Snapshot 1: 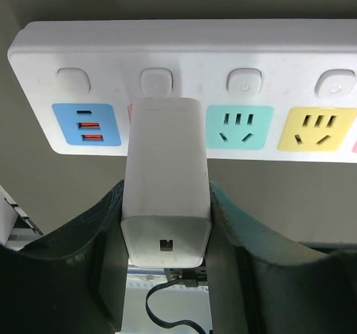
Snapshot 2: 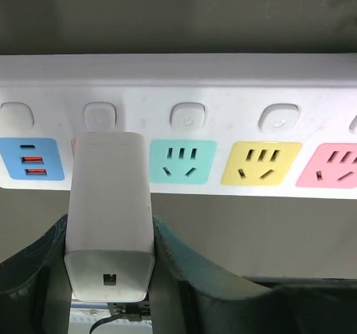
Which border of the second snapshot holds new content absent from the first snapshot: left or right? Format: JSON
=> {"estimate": "right"}
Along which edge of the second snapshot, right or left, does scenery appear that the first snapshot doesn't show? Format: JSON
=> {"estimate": "right"}
